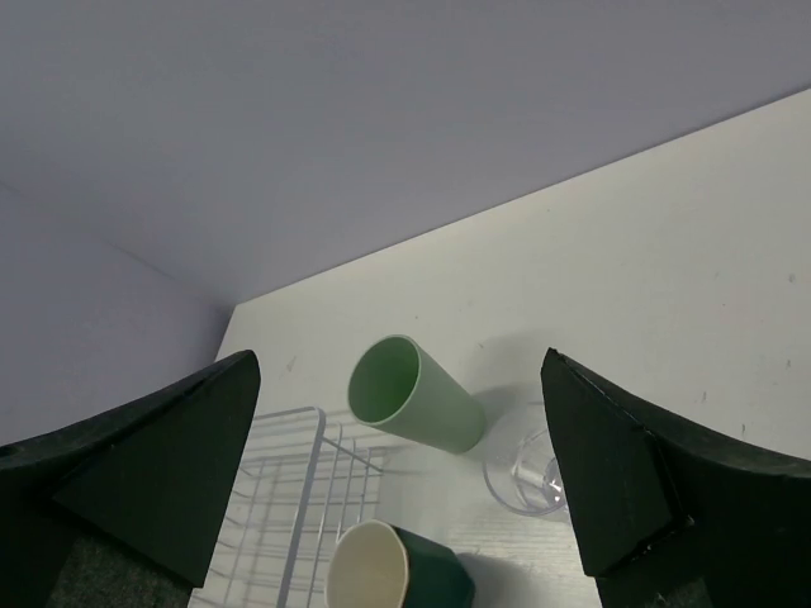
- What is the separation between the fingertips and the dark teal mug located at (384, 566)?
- 0.307 m, roughly.
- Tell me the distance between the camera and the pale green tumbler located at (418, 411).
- 0.421 m.
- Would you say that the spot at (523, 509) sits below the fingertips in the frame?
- Yes.
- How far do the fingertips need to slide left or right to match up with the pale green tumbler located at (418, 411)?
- Best guess: 0.007 m right.
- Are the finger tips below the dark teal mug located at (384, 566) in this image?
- No.
